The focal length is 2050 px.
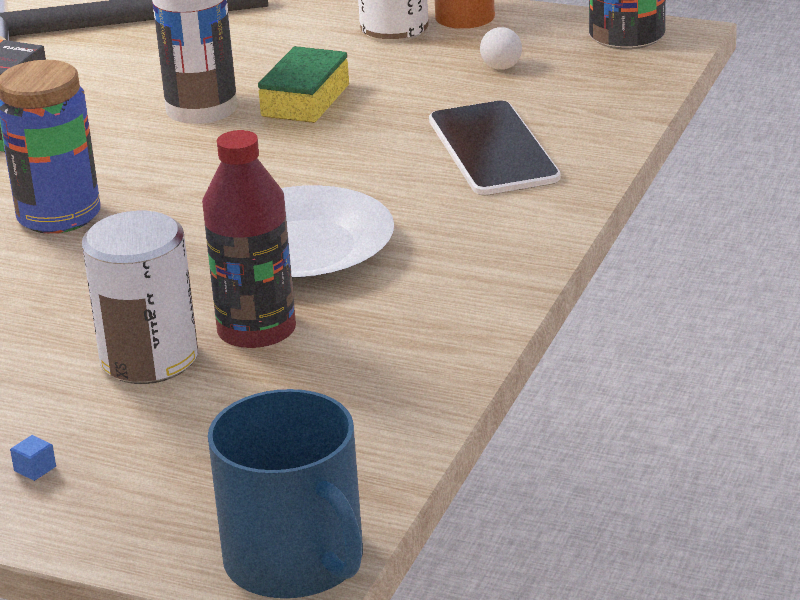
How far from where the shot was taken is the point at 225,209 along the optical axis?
149.3 centimetres

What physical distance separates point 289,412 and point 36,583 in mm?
199

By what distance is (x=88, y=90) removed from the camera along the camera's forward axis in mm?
1958

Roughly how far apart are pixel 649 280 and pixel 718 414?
379mm

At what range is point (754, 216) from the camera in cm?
335.5

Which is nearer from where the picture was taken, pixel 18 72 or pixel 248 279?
pixel 248 279

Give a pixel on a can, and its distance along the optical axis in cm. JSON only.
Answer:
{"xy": [140, 296], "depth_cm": 147.1}

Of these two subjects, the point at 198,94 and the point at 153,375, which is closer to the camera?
the point at 153,375

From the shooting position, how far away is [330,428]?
1.320 m

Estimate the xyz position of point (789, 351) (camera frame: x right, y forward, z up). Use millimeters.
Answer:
(571, 3005, -76)

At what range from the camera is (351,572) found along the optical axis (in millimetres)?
1258

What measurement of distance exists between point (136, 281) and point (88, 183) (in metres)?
0.269

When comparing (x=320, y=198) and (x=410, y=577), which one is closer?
(x=320, y=198)

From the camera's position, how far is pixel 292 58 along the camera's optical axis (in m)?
1.913

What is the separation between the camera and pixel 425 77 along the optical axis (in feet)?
6.379

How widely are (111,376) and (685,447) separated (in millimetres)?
1438

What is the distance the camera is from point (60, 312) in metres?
1.608

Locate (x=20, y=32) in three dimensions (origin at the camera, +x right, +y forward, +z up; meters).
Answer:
(-0.383, 2.068, 0.270)

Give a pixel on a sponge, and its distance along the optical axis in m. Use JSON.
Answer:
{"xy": [303, 84], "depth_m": 1.863}
